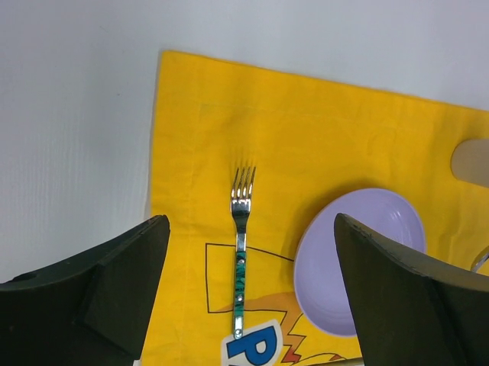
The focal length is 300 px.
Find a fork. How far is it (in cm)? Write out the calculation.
Pixel: (241, 252)
Edges: (233, 318), (244, 167)
Size in the image = sqrt((244 - 233)^2 + (318 - 167)^2) = 151 px
True size: about 18.5 cm
Depth = focal length * true size / size in the image = 300 * 18.5 / 151 = 36.8 cm
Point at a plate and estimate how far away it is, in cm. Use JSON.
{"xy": [325, 263], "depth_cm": 38.7}
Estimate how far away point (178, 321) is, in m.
0.35
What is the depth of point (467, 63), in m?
0.41
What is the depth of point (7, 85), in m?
0.26
